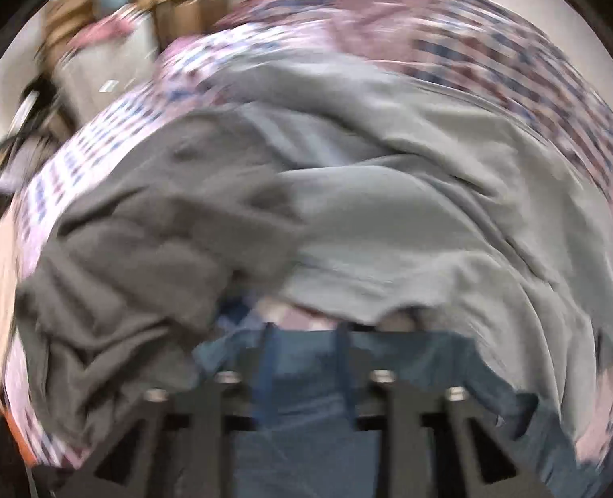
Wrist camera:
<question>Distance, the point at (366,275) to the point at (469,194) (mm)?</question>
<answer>My estimate is 163 millimeters.</answer>
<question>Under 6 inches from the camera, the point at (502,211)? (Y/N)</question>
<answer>N</answer>
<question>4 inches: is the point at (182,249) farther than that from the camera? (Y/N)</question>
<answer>Y</answer>
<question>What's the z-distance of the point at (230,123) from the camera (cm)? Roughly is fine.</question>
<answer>That's 24 centimeters.</answer>
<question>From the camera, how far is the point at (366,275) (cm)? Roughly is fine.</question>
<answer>Its depth is about 21 centimeters.</answer>
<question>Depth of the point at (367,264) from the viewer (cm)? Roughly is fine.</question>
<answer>21 centimeters.</answer>
